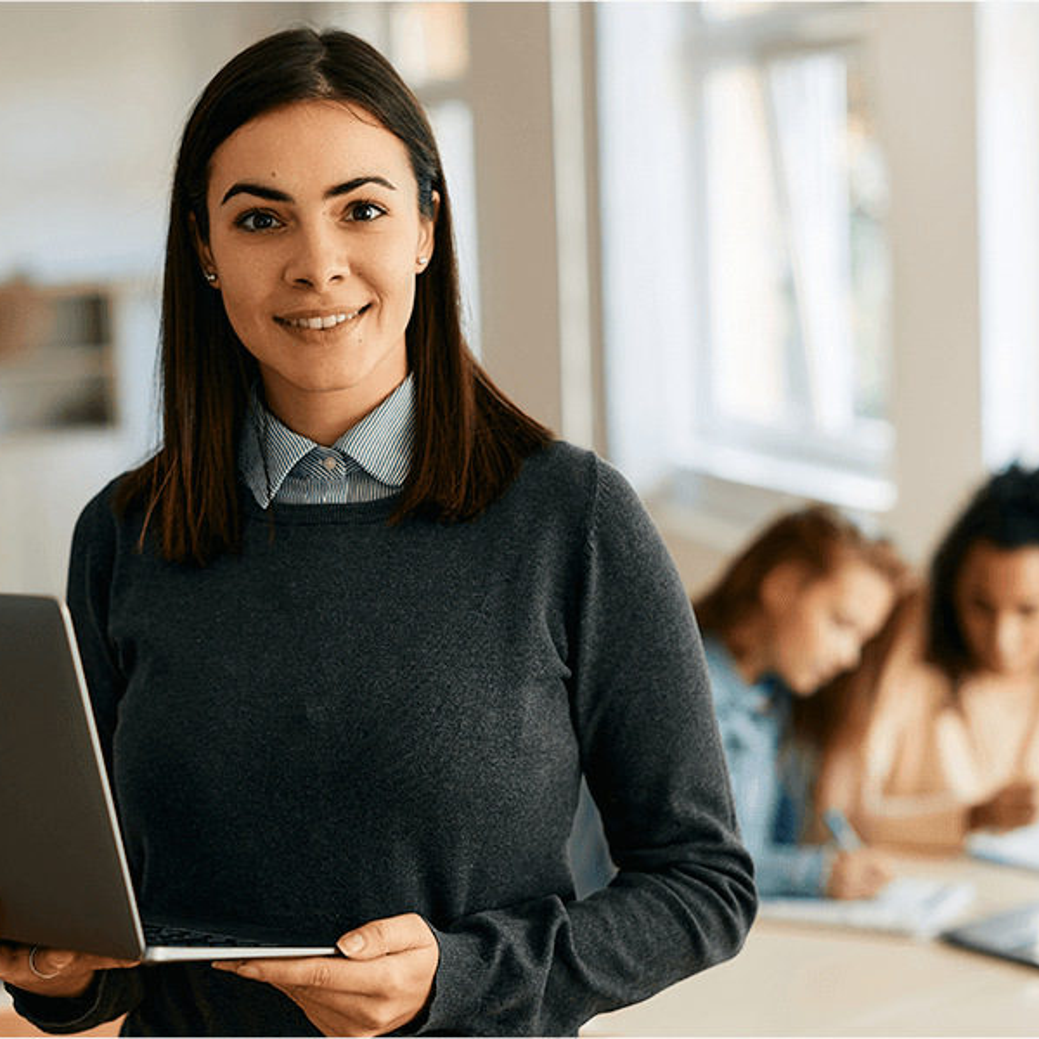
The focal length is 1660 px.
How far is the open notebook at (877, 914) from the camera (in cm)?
217.2
